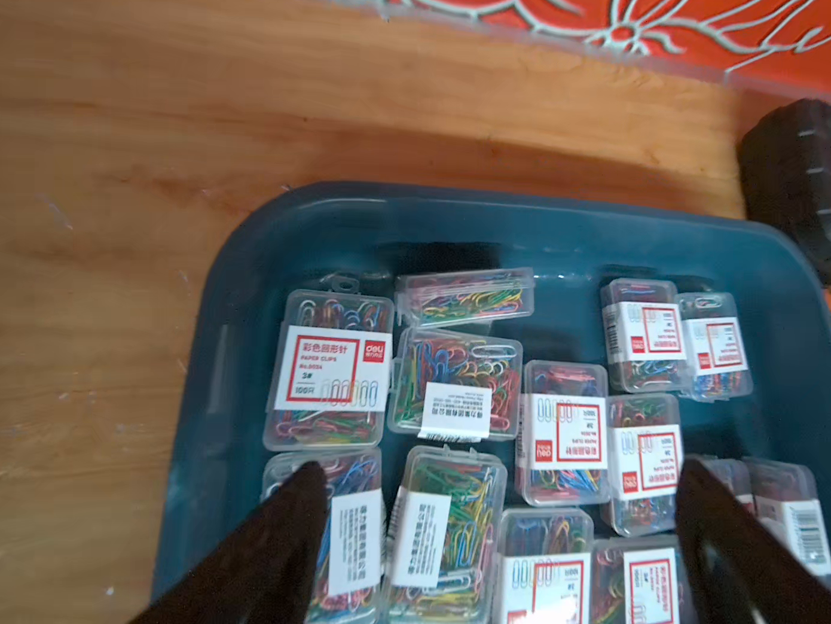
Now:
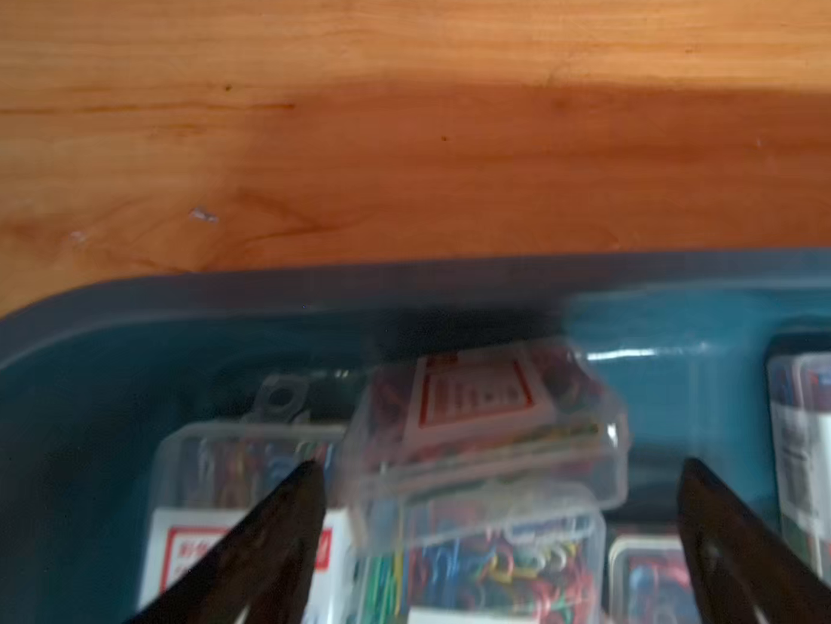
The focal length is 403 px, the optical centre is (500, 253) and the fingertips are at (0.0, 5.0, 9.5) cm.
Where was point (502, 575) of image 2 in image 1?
[471, 373]
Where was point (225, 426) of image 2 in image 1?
[320, 292]
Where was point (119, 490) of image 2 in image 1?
[256, 324]
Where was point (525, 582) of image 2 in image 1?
[483, 377]
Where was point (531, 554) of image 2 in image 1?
[486, 364]
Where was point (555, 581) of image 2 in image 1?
[498, 378]
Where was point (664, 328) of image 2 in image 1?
[550, 265]
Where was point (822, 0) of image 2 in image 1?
[622, 118]
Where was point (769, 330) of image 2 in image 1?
[600, 273]
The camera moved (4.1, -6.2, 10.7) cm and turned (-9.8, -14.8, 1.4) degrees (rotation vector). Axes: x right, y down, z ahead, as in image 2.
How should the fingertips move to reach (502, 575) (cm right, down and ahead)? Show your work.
In image 1: (471, 373)
Lens distortion: small
Without the rotation = (471, 373) rotated by (9.8, 14.8, -1.4) degrees = (578, 301)
Parallax in y = 301 − 575 = -274 px
Pixels from centre = 301 − 253 = 48 px
Depth = (focal length × move down − pixels from centre × move ahead) / parallax = (403 × (-6.2) − 48 × 10.7) / (-274) = (-2498.6 − 513.6) / (-274) = -3012.2 / (-274) = 11.0 cm
Right of the camera ≈ 0.0 cm
Down from the camera ≈ 8.3 cm
Offset = (right, down, depth) − fingertips = (0.0, 8.3, 11.0) − (0.0, 5.0, 9.5) = (0.0, 3.3, 1.5) cm
Would the fingertips close on that exact spot? no
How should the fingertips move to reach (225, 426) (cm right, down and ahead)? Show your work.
In image 1: (320, 292)
Lens distortion: small
Without the rotation = (320, 292) rotated by (9.8, 14.8, -1.4) degrees = (435, 225)
Parallax in x = 435 − 225 = 210 px
Pixels from centre = 435 − 500 = -65 px
Depth = (focal length × move right − pixels from centre × move ahead) / parallax = (403 × 4.1 − (-65) × 10.7) / 210 = (1652.3 − (-695.5)) / 210 = 2347.8 / 210 = 11.2 cm
Right of the camera ≈ -7.7 cm
Down from the camera ≈ 4.5 cm
Offset = (right, down, depth) − fingertips = (-7.7, 4.5, 11.2) − (0.0, 5.0, 9.5) = (-7.7, -0.5, 1.7) cm
Would the fingertips close on that exact spot? no
